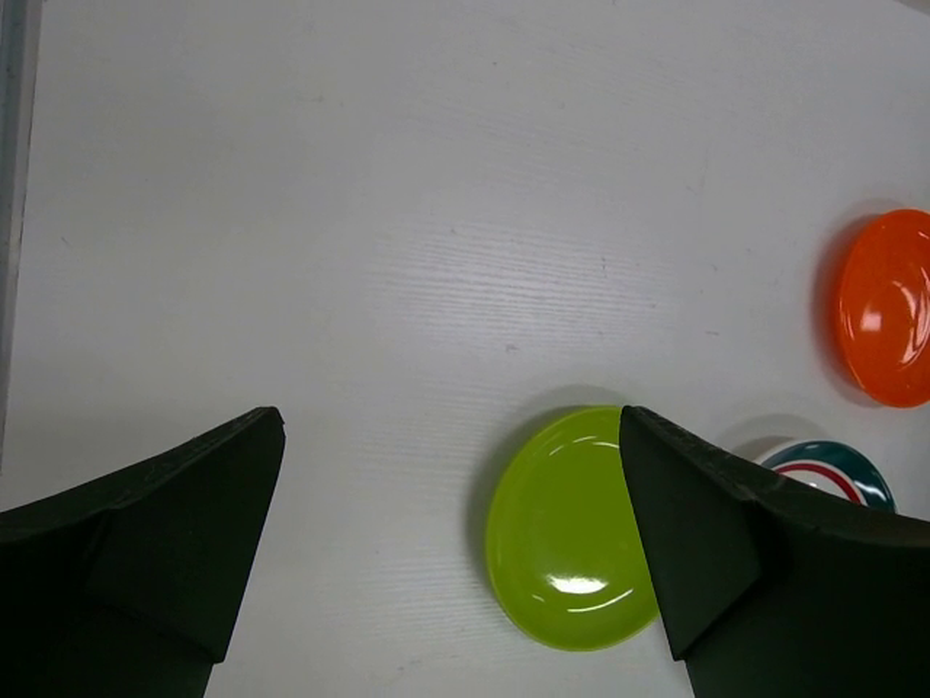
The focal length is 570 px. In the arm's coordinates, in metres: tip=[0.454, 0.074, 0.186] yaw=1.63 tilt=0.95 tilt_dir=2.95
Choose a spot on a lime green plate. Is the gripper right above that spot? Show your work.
Lime green plate: at (563, 548)
Going straight down, the gripper lands at: (356, 391)
Error right in the picture ≈ 0.125 m
Error up in the picture ≈ -0.100 m
Picture right, in the arm's axes = (cos(yaw), sin(yaw)) = (cos(1.63), sin(1.63)) = (-0.059, 0.998)
Picture up, in the arm's axes = (-sin(yaw), cos(yaw)) = (-0.998, -0.059)
Move = error right × picture right + error up × picture up = 0.125 × (-0.059, 0.998) + (-0.100) × (-0.998, -0.059) = (0.092, 0.131) m
Goal = tip + move = (0.454, 0.074) + (0.092, 0.131) = (0.546, 0.205) m
Distance to move = √(0.092² + 0.131²) = 0.160 m
Lined up (within 0.02 m)? 0.160 ≥ 0.02, so no
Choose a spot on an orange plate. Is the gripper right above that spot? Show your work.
Orange plate: at (882, 290)
Going straight down, the gripper lands at: (356, 391)
Error right in the picture ≈ 0.400 m
Error up in the picture ≈ 0.069 m
Picture right, in the arm's axes = (cos(yaw), sin(yaw)) = (cos(1.63), sin(1.63)) = (-0.059, 0.998)
Picture up, in the arm's axes = (-sin(yaw), cos(yaw)) = (-0.998, -0.059)
Move = error right × picture right + error up × picture up = 0.400 × (-0.059, 0.998) + 0.069 × (-0.998, -0.059) = (-0.092, 0.395) m
Goal = tip + move = (0.454, 0.074) + (-0.092, 0.395) = (0.362, 0.469) m
Distance to move = √((-0.092)² + 0.395²) = 0.406 m
Lined up (within 0.02 m)? 0.406 ≥ 0.02, so no
